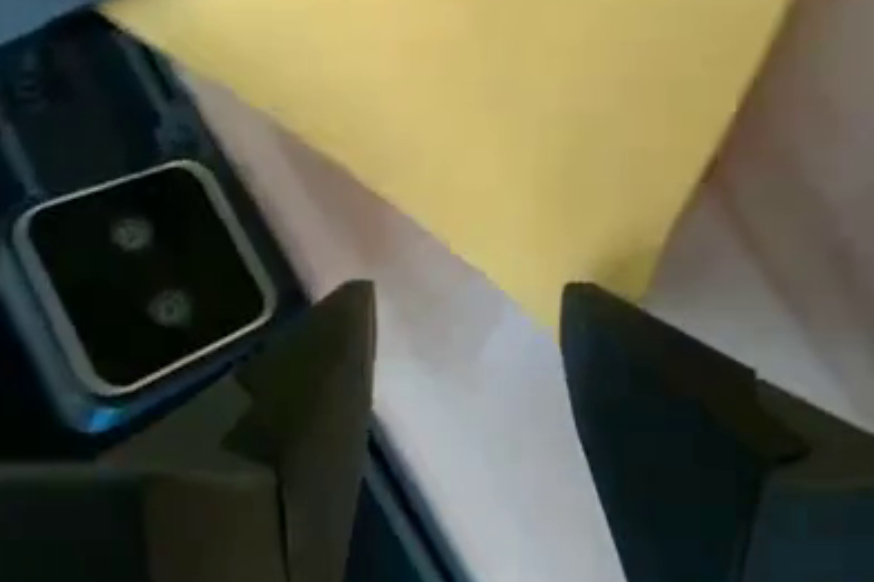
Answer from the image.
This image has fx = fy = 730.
> Find the gripper displacement, left-right and up-down in the camera view, that aligns it with the yellow sheet at [496, 23]. Give it in meters. Answer in JSON. Positive means left and down.
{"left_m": -0.002, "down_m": -0.040}
> What's the remaining forward stroke to the yellow sheet at [496, 23] in meters? Answer in JSON.
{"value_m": 0.021}
